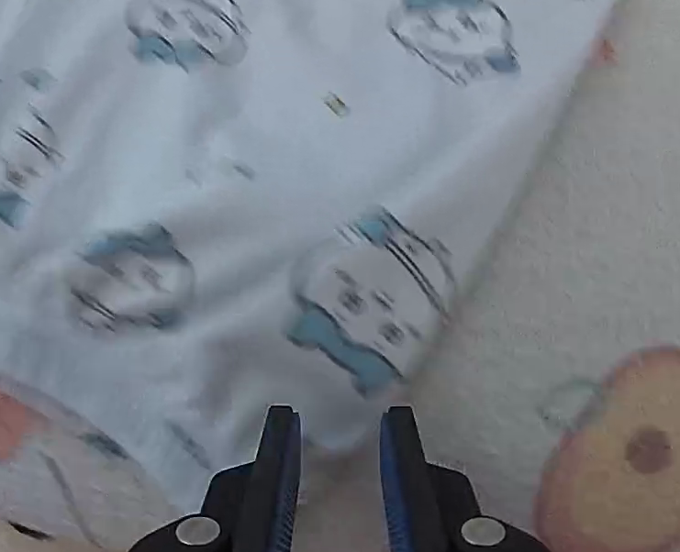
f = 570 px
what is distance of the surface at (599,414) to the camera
I'd estimate 0.107 metres.
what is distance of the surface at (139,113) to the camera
I'd estimate 0.150 metres.
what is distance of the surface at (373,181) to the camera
I'd estimate 0.129 metres.
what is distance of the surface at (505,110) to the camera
I'd estimate 0.129 metres.
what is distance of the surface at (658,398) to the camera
I'd estimate 0.105 metres.
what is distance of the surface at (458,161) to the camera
I'd estimate 0.127 metres.
